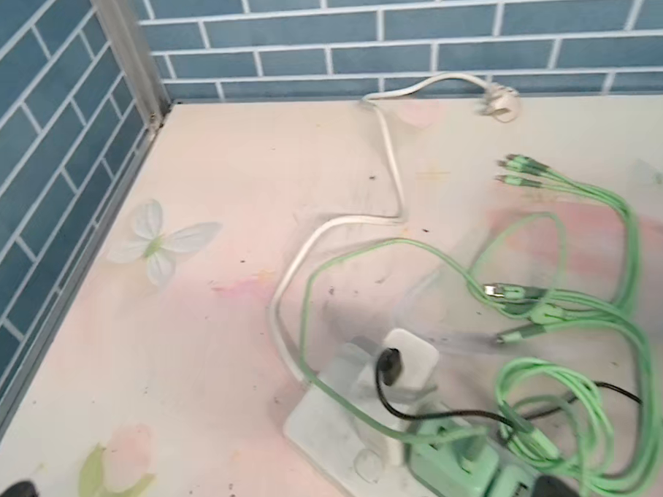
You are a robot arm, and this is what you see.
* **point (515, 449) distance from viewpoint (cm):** 32.4
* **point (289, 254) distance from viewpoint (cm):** 46.5
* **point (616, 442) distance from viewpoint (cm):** 35.0
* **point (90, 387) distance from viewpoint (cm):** 40.2
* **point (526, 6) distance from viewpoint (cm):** 52.6
